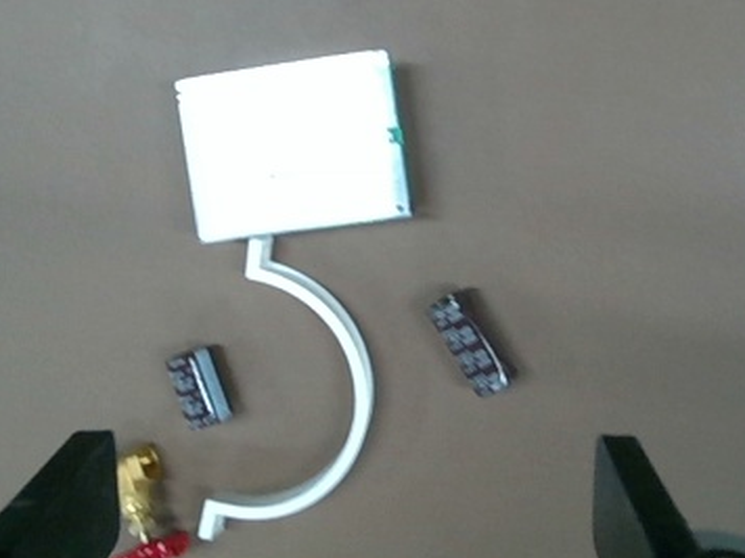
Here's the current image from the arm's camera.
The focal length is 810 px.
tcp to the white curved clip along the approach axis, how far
approximately 34.0 centimetres

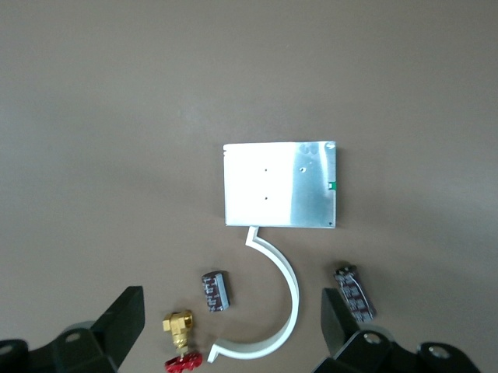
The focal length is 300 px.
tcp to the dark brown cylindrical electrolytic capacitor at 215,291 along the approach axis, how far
approximately 21.8 centimetres

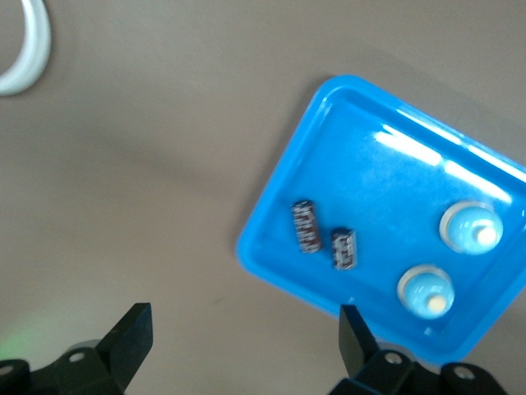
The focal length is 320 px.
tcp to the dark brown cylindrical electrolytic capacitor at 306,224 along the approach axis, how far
approximately 21.9 centimetres

